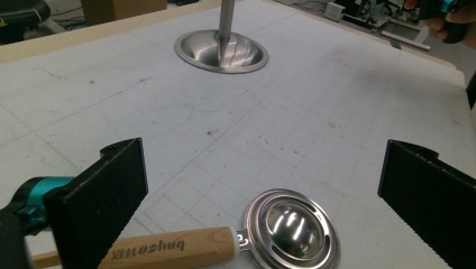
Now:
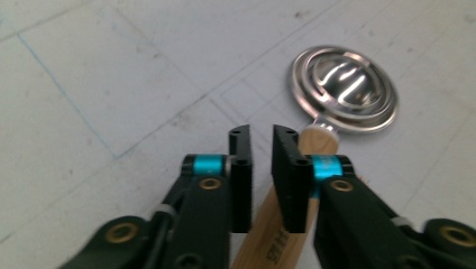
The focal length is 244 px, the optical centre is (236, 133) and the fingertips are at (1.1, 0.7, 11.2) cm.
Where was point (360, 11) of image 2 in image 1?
[257, 125]
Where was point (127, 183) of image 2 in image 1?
out of view
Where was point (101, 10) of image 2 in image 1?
[31, 144]
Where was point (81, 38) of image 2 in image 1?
[6, 173]
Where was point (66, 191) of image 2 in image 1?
out of view
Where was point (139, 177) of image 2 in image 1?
out of view
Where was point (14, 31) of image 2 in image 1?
out of view
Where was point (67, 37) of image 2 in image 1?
out of view
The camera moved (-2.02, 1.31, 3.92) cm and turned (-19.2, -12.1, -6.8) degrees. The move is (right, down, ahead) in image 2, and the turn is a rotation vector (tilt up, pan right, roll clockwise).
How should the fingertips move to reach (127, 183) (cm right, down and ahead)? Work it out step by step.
Match in image 1: out of view, so can't triangulate
Depth ≈ 12.3 cm
Right of the camera = (x - centre x) · depth / focal length = (127 - 236) · 12.3 / 244 = -5.5 cm
Down from the camera = (y - centre y) · depth / focal length = (183 - 133) · 12.3 / 244 = 2.5 cm
From the fingertips = (right, down, depth) - fingertips = (-5.5, 2.5, 12.3) - (1.1, 0.7, 11.2) = (-6.6, 1.8, 1.1) cm
If I closed now, would that point be between the fingertips? no
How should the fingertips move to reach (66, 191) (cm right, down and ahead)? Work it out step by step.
Match in image 1: out of view, so can't triangulate
Depth ≈ 12.0 cm
Right of the camera = (x - centre x) · depth / focal length = (66 - 236) · 12.0 / 244 = -8.4 cm
Down from the camera = (y - centre y) · depth / focal length = (191 - 133) · 12.0 / 244 = 2.9 cm
From the fingertips = (right, down, depth) - fingertips = (-8.4, 2.9, 12.0) - (1.1, 0.7, 11.2) = (-9.5, 2.2, 0.8) cm
If I closed now, would that point be between the fingertips? no
